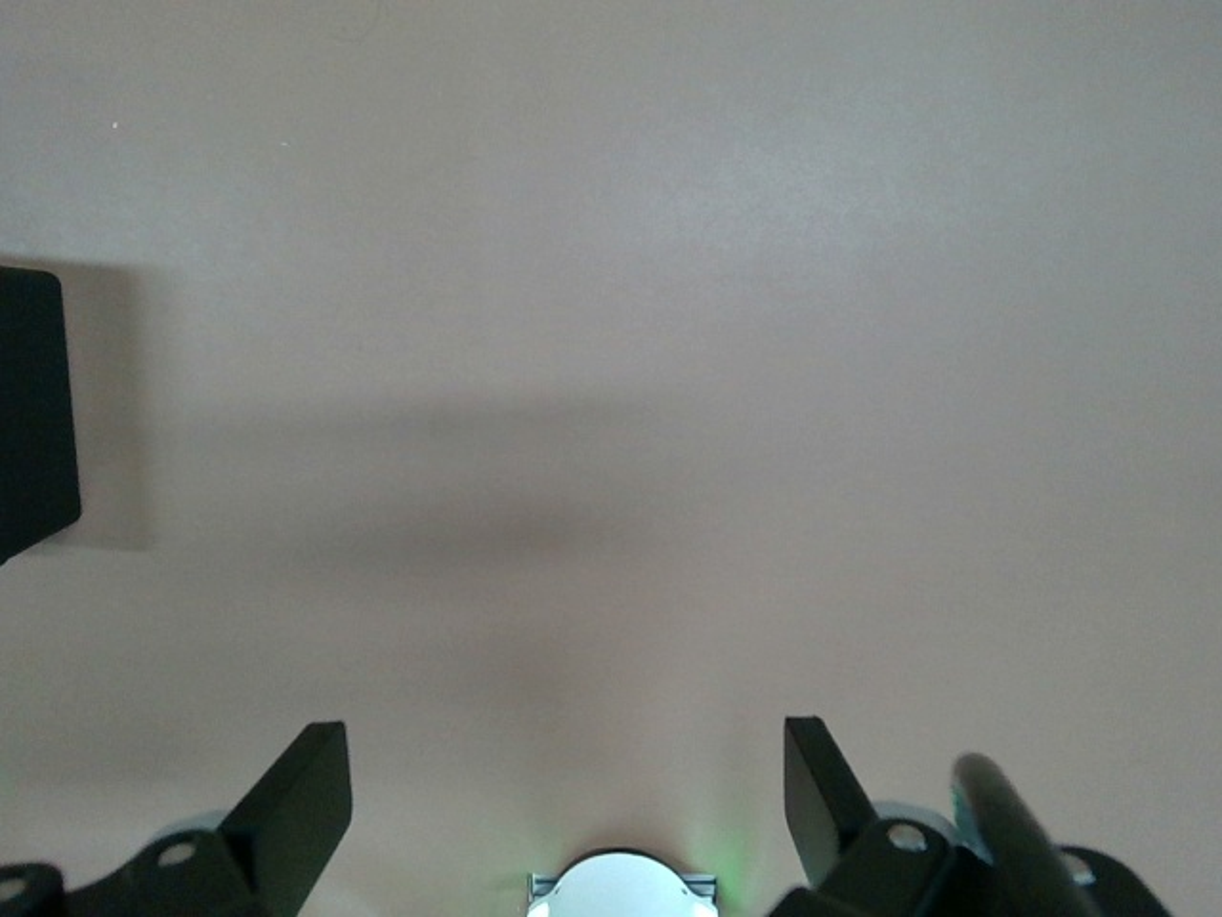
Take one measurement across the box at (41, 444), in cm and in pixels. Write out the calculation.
Real size ≈ 22.3 cm
Edge pixels: (41, 272), (41, 541)
Apparent size = 541 − 272 = 269 px
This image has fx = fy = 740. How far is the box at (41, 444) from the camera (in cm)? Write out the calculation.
Depth = focal length × real size ÷ apparent size = 740 × 22.3 ÷ 269 = 61.3 cm
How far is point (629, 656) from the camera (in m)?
0.678
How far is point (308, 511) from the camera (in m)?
0.663
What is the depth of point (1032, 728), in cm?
67.3
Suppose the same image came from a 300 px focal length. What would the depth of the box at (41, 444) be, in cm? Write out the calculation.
Depth = focal length × real size ÷ apparent size = 300 × 22.3 ÷ 269 = 24.9 cm
